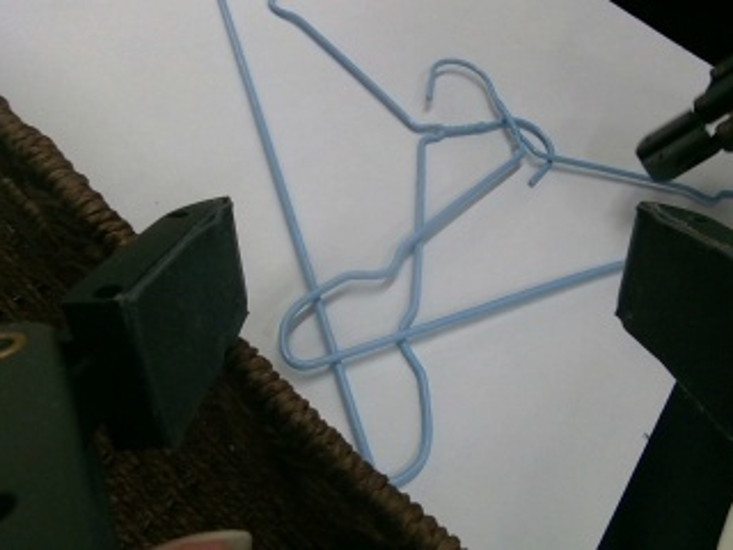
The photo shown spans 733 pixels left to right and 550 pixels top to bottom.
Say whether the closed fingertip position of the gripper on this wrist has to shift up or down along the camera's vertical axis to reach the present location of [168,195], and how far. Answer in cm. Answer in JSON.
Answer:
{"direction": "up", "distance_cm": 3.7}

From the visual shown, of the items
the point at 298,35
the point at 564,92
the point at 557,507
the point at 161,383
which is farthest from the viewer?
the point at 564,92

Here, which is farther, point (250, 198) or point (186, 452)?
point (250, 198)

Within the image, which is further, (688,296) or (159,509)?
(159,509)

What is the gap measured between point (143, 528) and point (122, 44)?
281mm

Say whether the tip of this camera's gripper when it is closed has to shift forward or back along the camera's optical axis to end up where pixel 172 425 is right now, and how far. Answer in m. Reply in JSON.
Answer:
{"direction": "back", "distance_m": 0.029}

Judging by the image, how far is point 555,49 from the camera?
424 mm

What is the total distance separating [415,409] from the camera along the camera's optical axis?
23.5cm

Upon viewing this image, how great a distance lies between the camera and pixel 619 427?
0.249 m

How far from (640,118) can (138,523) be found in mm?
436

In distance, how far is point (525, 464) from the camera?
231mm

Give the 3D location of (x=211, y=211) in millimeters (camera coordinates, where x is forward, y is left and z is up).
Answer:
(93, 28, 12)

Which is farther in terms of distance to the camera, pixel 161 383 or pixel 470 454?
pixel 470 454

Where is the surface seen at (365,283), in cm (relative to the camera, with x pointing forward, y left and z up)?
(26.6, 0.0, -0.4)

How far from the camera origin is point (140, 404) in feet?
0.243

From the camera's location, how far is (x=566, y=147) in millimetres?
357

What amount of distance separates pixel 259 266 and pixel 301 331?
0.134 ft

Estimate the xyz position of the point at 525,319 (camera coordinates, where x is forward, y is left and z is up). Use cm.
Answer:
(27.2, -8.9, -2.5)

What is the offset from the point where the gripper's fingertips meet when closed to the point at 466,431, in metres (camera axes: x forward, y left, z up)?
(0.126, -0.034, -0.079)

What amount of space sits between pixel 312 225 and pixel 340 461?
0.626 ft

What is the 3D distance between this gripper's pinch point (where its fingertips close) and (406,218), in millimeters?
189

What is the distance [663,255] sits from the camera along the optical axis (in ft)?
0.280

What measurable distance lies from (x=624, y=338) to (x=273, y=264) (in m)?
0.203

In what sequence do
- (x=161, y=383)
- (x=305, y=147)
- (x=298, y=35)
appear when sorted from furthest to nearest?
1. (x=298, y=35)
2. (x=305, y=147)
3. (x=161, y=383)

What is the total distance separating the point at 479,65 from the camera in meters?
0.387

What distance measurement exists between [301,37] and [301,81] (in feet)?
0.153

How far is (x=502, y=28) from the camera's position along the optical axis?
423mm
